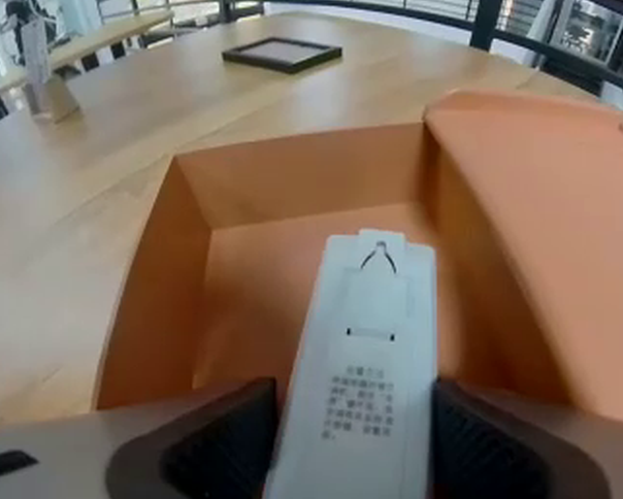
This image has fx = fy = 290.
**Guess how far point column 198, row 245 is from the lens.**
around 15.0 centimeters

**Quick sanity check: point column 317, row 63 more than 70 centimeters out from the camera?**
no

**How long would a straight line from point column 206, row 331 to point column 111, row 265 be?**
around 8.2 centimeters

